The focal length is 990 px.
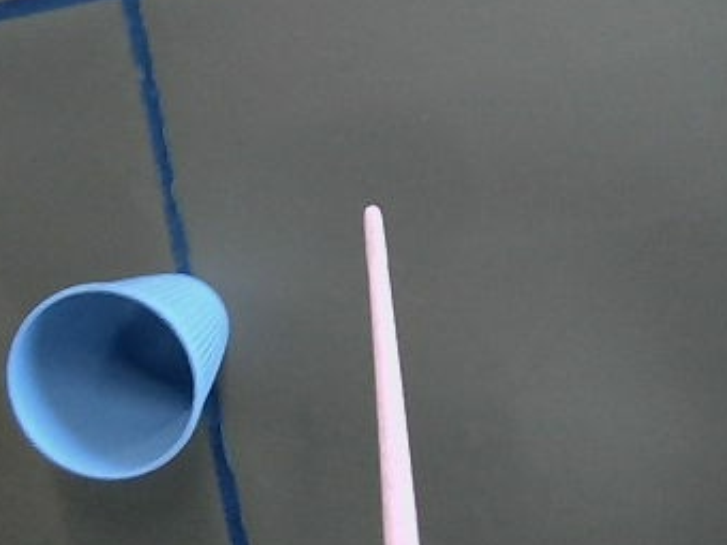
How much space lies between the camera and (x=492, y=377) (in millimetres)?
499

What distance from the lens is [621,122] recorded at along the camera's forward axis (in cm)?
47.4

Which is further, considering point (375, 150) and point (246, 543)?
point (246, 543)

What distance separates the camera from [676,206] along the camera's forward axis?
1.567ft

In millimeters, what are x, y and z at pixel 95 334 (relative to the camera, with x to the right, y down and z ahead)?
(-131, 30, 478)

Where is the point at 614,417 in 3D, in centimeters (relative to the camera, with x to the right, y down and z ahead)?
(12.4, 7.2, 49.7)

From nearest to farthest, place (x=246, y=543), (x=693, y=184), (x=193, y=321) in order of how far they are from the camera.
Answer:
(x=193, y=321), (x=693, y=184), (x=246, y=543)

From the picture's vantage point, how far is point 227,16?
0.482 meters

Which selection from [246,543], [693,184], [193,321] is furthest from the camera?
[246,543]

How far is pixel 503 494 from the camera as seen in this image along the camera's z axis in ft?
1.669

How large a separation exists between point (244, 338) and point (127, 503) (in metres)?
0.113

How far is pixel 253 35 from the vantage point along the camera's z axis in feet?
1.582

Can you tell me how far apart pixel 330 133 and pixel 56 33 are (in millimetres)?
148

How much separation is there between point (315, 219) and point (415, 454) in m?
0.131

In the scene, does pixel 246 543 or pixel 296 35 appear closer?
pixel 296 35

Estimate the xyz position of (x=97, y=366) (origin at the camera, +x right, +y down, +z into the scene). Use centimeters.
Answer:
(-13.0, 4.6, 48.0)

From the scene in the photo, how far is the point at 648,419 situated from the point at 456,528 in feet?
0.367

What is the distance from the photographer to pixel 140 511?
529 mm

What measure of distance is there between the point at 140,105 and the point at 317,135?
92mm

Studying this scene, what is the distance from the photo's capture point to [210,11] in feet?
1.582

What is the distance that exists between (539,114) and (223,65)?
0.157 metres

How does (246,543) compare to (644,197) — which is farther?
(246,543)

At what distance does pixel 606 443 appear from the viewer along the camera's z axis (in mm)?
499
